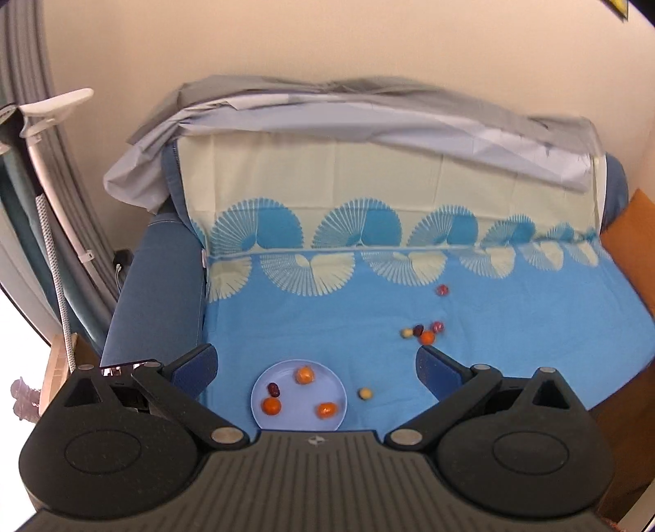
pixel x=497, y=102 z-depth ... 81 cm
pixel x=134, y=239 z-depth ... 104 cm
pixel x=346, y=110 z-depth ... 69 cm
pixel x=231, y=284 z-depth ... 84 cm
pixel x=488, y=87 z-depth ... 78 cm
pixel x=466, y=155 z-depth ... 77 cm
